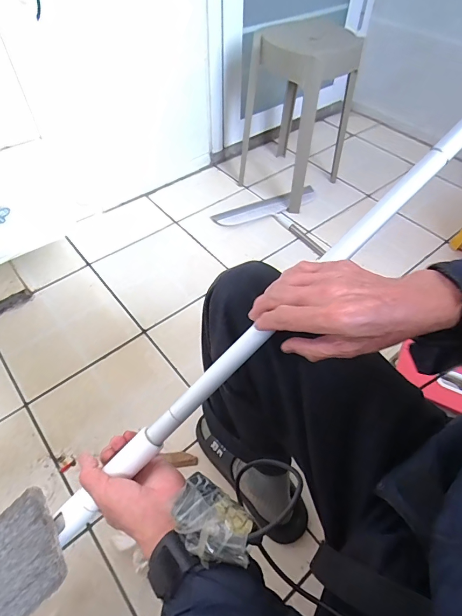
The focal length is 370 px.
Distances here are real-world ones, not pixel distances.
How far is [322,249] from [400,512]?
84.5 cm

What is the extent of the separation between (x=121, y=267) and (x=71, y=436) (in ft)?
1.567

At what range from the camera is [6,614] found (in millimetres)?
376

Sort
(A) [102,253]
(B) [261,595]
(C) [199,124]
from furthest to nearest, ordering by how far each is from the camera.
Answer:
(C) [199,124], (A) [102,253], (B) [261,595]

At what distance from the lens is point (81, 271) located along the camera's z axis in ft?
3.406

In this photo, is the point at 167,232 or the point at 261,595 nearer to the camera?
the point at 261,595

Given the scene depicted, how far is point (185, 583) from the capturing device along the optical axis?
0.298 m

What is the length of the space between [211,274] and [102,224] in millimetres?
399

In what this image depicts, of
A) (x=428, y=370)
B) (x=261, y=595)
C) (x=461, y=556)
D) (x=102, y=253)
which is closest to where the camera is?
(x=461, y=556)

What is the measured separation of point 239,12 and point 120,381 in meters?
1.033

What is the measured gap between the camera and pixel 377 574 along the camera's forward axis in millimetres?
310

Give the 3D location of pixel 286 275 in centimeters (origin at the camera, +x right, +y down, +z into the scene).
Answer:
(5.5, -3.2, 36.9)

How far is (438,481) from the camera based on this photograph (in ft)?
1.148

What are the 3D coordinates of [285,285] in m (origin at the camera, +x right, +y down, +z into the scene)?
(0.053, -0.022, 0.357)

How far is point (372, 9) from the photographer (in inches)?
47.89

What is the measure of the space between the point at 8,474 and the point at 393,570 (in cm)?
71.2

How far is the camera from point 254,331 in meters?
0.380

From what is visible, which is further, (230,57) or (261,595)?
(230,57)

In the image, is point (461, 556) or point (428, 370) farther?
point (428, 370)

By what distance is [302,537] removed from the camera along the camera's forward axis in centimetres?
65.4

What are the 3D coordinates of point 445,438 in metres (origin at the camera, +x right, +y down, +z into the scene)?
(0.224, 0.136, 0.386)

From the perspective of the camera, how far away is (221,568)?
0.982 feet

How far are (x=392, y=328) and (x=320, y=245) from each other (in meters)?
0.816
